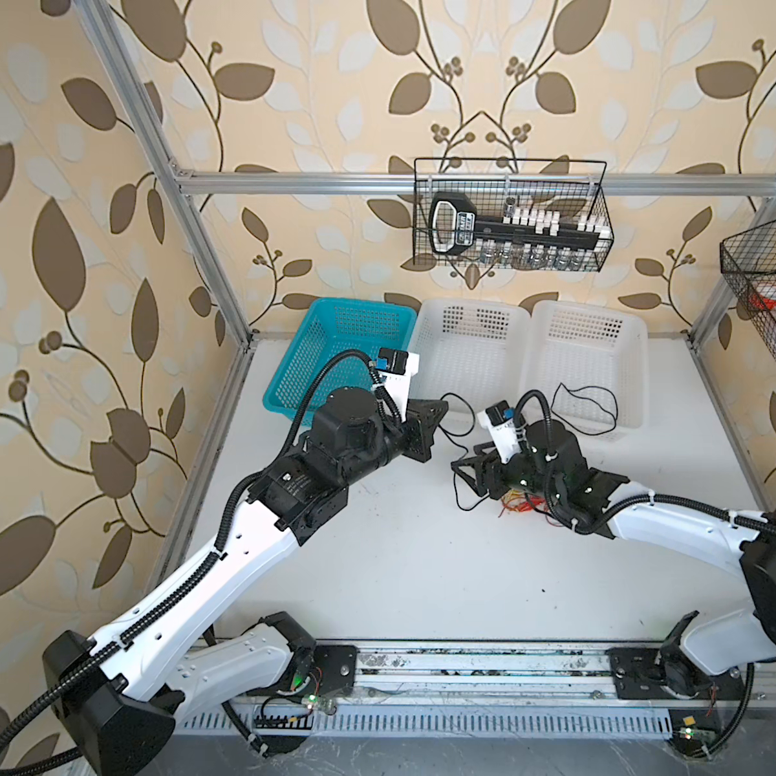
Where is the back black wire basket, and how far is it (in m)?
(469, 213), 0.834 m
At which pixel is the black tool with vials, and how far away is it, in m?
(529, 236), 0.838 m
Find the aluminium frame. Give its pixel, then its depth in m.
(204, 237), 1.028 m
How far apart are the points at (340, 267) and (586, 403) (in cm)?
64.7
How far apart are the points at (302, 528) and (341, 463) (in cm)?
7.6
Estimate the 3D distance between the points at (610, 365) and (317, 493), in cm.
87.7
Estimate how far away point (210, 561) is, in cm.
44.2
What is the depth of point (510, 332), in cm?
116.1
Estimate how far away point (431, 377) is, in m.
1.139
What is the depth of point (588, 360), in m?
1.181
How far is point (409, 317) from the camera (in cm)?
113.4
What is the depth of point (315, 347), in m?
1.156
